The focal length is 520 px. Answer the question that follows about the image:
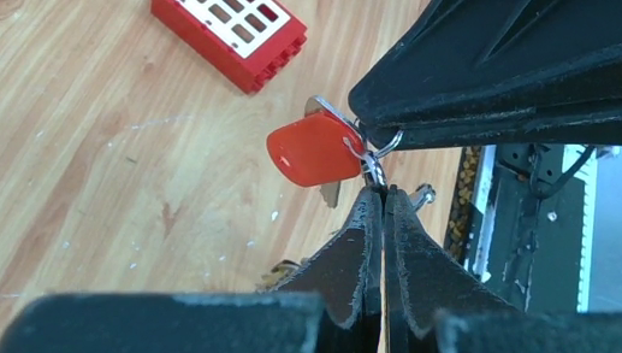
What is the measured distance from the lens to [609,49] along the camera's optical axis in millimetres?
96

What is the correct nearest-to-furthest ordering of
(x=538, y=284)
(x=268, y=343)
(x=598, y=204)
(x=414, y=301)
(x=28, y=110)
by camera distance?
(x=268, y=343) → (x=414, y=301) → (x=28, y=110) → (x=538, y=284) → (x=598, y=204)

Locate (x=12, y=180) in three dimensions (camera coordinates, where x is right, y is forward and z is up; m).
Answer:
(-0.180, 0.347, -0.001)

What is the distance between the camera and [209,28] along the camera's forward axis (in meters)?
0.38

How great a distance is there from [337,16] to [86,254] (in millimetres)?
273

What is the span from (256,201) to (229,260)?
0.04 meters

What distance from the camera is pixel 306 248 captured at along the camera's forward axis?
38.7cm

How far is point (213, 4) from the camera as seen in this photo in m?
0.39

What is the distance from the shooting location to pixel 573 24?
0.11 metres

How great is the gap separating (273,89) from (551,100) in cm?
32.2

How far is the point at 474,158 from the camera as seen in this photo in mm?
471

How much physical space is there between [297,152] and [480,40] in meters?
0.06

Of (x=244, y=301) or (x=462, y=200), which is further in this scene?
(x=462, y=200)

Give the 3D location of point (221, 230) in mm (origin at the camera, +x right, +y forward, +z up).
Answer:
(-59, 374, -36)

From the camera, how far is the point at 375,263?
9.7 cm

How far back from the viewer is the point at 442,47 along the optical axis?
0.13 meters

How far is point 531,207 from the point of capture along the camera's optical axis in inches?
17.88

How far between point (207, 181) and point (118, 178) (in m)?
0.06

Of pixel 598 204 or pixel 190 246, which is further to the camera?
pixel 598 204

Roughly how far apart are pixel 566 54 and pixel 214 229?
296 millimetres

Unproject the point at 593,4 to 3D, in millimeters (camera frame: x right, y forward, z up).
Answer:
(66, 110, 40)

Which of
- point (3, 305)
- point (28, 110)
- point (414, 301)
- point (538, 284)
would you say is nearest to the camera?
point (414, 301)

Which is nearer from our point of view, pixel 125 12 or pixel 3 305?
pixel 3 305
